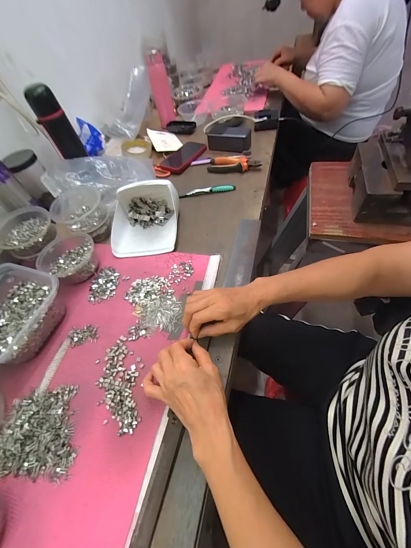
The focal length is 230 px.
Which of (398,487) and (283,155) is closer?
(398,487)

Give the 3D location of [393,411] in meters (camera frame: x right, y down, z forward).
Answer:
(0.202, 0.148, 0.247)

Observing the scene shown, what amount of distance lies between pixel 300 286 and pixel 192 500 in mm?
322

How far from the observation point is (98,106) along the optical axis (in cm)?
86.3

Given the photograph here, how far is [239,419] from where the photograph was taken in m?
0.486

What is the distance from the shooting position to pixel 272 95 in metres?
0.897

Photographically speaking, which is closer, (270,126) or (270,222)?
(270,126)

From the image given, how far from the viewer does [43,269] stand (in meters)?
0.470

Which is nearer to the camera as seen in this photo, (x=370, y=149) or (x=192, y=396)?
(x=192, y=396)

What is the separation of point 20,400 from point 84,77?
1438 mm

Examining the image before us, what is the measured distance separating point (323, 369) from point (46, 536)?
18.86 inches

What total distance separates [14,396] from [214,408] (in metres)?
0.335

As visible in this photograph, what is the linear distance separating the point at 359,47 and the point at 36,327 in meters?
1.085

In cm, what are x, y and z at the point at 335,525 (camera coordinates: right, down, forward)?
(19.6, 37.9, 34.6)

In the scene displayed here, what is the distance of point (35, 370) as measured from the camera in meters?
0.394

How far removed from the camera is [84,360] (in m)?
0.391

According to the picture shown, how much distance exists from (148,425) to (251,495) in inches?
6.18

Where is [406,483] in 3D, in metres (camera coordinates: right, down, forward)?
(0.168, 0.175, 0.192)

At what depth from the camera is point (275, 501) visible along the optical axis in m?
0.388

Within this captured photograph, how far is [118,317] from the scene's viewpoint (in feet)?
1.412

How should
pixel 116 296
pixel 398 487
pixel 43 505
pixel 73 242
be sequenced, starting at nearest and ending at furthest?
1. pixel 398 487
2. pixel 43 505
3. pixel 116 296
4. pixel 73 242

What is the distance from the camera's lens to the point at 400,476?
0.651 ft

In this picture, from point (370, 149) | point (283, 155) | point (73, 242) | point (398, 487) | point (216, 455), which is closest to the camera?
point (398, 487)
